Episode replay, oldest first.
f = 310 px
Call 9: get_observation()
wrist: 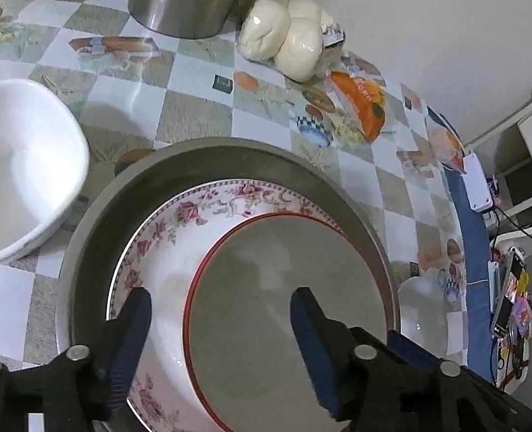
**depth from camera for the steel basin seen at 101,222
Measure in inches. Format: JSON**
{"value_in": 5.4}

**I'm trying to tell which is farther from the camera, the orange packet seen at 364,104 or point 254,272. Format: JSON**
{"value": "orange packet seen at 364,104"}

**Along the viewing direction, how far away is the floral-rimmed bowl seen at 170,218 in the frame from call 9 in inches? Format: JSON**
{"value_in": 6.6}

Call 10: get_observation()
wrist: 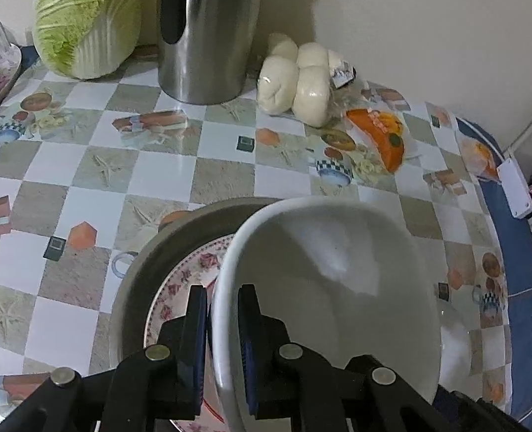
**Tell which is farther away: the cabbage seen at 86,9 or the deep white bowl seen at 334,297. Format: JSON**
{"value": "cabbage"}

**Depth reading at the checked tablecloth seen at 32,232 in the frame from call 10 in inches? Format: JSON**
{"value_in": 9.5}

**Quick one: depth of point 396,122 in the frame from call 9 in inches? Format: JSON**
{"value_in": 18.0}

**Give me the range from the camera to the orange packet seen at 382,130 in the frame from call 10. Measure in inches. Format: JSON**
{"value_in": 15.0}

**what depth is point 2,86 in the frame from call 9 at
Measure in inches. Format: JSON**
{"value_in": 4.8}

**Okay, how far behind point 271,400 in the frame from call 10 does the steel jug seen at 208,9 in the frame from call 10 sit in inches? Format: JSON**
{"value_in": 8.0}

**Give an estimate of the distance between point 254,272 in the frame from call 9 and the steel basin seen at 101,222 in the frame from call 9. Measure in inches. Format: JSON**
{"value_in": 3.2}

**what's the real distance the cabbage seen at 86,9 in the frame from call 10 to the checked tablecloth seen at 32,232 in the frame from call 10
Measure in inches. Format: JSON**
{"value_in": 10.2}

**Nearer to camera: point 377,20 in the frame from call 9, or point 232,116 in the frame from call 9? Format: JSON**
{"value": "point 232,116 in the frame from call 9"}

